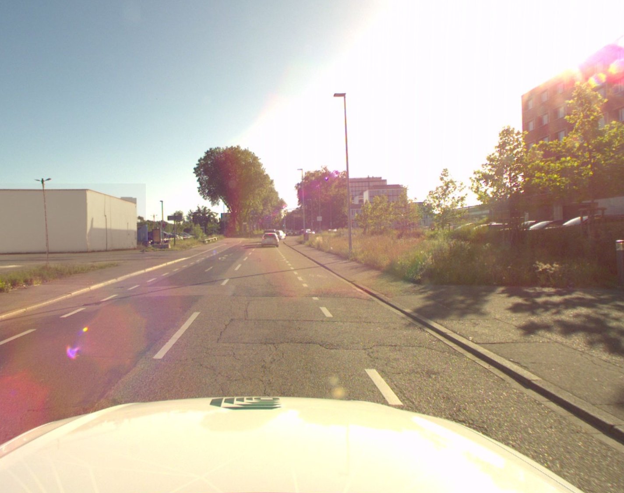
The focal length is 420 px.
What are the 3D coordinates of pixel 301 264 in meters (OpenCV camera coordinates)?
(-0.63, 0.76, 18.87)

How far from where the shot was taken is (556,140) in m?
17.9

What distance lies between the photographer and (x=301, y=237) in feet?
167

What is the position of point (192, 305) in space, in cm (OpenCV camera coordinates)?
(-250, 119, 845)

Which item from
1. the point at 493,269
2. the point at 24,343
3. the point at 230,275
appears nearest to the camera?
the point at 24,343

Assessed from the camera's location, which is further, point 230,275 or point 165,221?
point 165,221

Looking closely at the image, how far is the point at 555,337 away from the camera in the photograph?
251 inches

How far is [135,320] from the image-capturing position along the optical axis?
696cm

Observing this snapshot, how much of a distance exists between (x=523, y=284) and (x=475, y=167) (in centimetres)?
1406

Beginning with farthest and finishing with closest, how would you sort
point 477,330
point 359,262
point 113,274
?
1. point 359,262
2. point 113,274
3. point 477,330

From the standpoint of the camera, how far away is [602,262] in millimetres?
13138

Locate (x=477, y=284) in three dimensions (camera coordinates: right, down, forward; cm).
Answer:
(391, 92, 1140)

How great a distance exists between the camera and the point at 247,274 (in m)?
14.4

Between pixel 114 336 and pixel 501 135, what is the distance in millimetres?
22273

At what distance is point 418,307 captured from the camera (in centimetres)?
872

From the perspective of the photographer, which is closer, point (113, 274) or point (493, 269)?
point (493, 269)

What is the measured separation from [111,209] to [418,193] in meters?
28.9

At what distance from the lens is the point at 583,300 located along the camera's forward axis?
29.4ft

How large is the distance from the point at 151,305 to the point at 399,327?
481cm

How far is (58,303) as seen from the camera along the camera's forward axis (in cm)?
920

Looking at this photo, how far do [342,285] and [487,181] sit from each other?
47.5 ft

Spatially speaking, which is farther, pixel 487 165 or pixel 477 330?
pixel 487 165

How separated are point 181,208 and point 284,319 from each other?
46.4 meters
